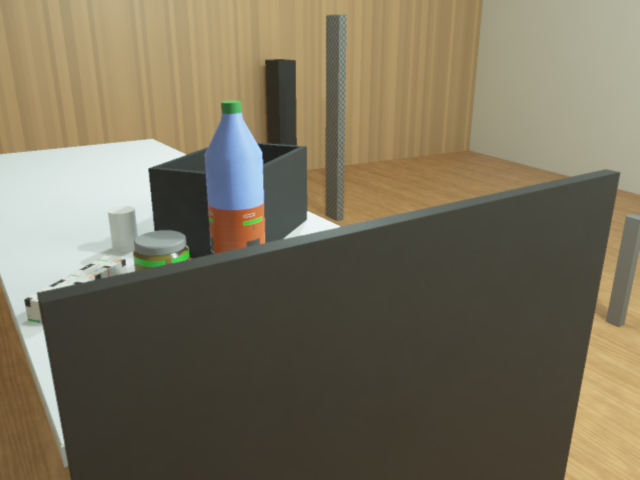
[request] Let me check the distance from pixel column 141, row 202 to pixel column 611, row 449. I need it in mm. Format: JSON
[reply] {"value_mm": 1418}
[request] Checking: how far is pixel column 188, row 210 from my camera right now? I need it in mm. Format: JSON
[reply] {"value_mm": 1079}
[request] If I drew a straight line from the cylinder near column 122, row 228 to the bottle near column 234, row 184, how long would it be? I need it in mm. Format: JSON
[reply] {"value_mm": 364}
[request] Say whether the cylinder near column 122, row 228 is located less than 3000 millimetres from the camera that shot this. Format: JSON
[reply] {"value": true}
[request] How far does pixel column 185, row 6 sit from pixel column 219, row 223? I need it in mm. Format: JSON
[reply] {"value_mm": 3427}
[request] distance pixel column 438, row 314 and pixel column 393, row 45
I need it in mm. Format: JSON
[reply] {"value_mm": 4434}
[request] Where along the depth axis is the bottle near column 234, row 184, counting from the camera? I need it in mm. Format: JSON
[reply] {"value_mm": 871}
[request] Work out how far pixel column 141, row 202 is from the camera's viewpoint. I need it in mm. Format: JSON
[reply] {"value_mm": 1468}
